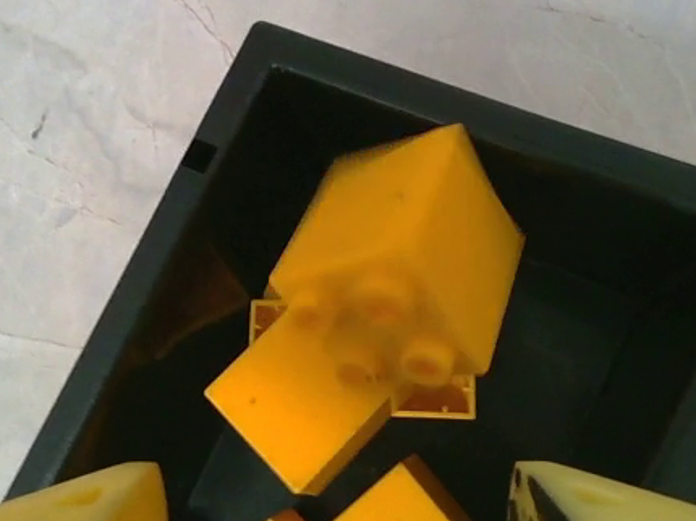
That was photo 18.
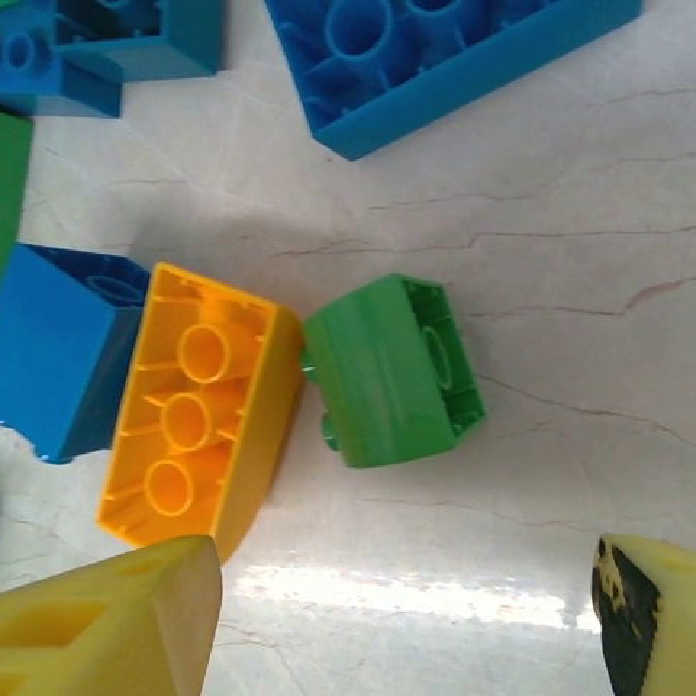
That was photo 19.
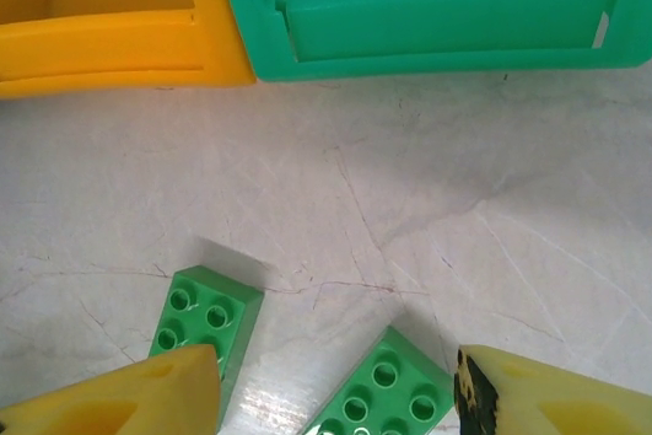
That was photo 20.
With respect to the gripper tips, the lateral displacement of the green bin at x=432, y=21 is 29 mm to the right.
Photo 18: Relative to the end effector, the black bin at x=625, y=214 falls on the right.
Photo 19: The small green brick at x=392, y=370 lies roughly 32 mm from the fingertips.
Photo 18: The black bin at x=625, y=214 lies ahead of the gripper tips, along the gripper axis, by 53 mm.
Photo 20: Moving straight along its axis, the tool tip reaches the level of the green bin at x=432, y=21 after 80 mm.
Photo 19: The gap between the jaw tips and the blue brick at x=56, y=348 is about 88 mm.
